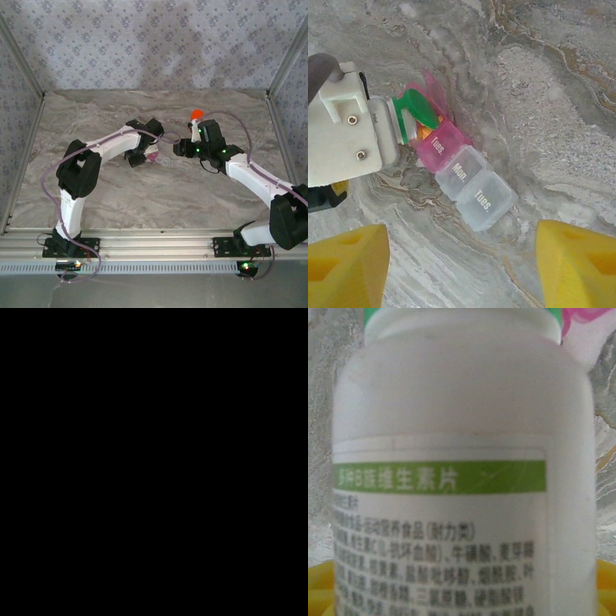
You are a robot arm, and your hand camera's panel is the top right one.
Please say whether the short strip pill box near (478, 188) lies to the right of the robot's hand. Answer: Yes.
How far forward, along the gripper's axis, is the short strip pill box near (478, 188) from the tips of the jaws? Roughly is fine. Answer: About 0.11 m.
